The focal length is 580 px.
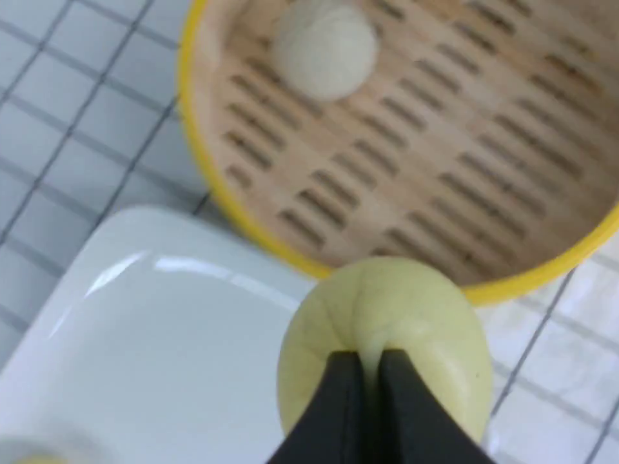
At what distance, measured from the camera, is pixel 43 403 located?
0.334 metres

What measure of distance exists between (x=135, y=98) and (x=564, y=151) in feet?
0.802

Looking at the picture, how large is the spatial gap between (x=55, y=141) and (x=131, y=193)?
63 mm

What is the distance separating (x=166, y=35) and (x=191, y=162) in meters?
0.081

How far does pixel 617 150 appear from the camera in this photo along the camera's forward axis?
272 mm

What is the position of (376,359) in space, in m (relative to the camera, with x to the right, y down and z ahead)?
(0.013, 0.024, 0.109)

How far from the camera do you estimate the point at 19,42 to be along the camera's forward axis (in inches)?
15.14

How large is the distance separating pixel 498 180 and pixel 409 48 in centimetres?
8.6

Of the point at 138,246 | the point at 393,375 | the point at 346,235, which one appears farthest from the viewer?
the point at 138,246

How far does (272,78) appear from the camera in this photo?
318mm

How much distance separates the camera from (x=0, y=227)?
0.372m

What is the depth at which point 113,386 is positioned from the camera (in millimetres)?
328

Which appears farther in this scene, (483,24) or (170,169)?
(170,169)

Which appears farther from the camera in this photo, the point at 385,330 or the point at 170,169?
the point at 170,169

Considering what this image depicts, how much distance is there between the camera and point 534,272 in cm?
24.1

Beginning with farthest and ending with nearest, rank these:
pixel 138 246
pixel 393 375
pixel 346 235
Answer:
pixel 138 246 > pixel 346 235 > pixel 393 375

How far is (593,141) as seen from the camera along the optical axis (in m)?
0.276

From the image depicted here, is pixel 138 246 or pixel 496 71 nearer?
pixel 496 71

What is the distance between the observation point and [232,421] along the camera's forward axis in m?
0.311

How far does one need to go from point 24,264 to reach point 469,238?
0.263 meters

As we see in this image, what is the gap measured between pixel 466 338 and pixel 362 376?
26mm

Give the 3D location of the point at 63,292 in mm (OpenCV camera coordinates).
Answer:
(-139, 34, 341)

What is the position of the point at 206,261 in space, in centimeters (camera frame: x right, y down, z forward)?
(-5.7, 1.6, 32.8)
